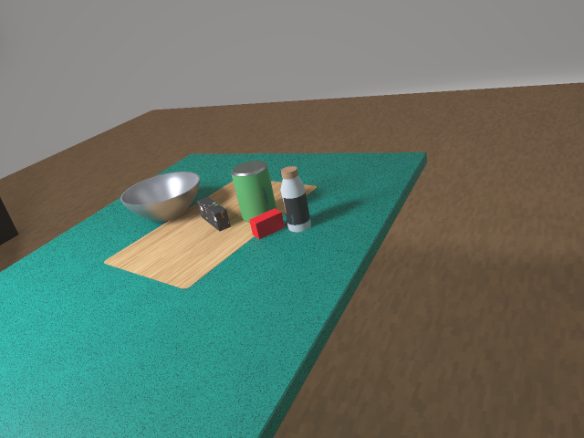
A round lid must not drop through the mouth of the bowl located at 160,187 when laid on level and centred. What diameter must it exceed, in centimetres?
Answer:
17.1 centimetres
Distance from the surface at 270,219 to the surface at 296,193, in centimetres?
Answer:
7.5 centimetres
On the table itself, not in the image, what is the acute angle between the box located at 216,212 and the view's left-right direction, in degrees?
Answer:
58°
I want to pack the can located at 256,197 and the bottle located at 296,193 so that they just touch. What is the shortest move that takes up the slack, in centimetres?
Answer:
5.2 centimetres
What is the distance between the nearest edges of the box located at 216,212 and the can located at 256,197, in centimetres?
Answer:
3.0 centimetres
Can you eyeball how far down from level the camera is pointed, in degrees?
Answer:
26°
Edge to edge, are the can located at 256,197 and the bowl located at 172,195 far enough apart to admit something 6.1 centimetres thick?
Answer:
yes
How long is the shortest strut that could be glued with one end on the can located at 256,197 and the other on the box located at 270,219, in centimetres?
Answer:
2.7 centimetres
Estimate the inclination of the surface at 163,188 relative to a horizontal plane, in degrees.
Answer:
54°
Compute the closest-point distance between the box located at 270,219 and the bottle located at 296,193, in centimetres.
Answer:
0.7 centimetres
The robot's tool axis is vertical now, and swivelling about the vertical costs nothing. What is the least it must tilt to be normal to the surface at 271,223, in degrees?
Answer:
89°
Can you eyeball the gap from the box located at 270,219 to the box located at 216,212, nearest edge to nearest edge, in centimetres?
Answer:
7.1 centimetres
